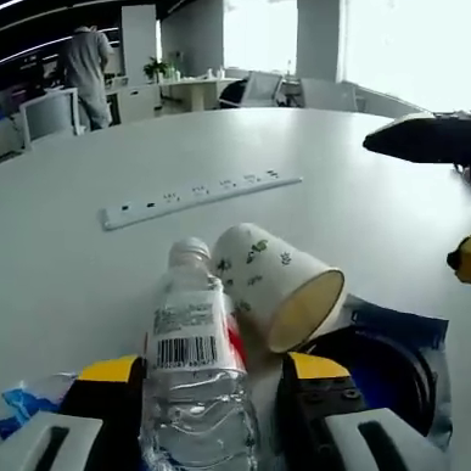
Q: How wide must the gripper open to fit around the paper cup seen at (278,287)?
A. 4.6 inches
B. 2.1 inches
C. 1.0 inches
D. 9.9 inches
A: B. 2.1 inches
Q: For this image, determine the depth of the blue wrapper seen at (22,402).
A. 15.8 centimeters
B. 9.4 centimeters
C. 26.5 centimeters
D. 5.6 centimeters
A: B. 9.4 centimeters
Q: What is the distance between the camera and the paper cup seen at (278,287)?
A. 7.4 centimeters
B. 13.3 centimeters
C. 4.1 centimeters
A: B. 13.3 centimeters
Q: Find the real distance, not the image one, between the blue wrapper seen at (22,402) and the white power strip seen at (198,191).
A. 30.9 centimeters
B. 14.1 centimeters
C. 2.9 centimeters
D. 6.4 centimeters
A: A. 30.9 centimeters
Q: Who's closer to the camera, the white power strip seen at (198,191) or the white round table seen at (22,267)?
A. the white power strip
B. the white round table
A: B. the white round table
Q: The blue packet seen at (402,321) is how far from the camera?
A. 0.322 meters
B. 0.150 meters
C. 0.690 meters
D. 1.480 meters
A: B. 0.150 meters
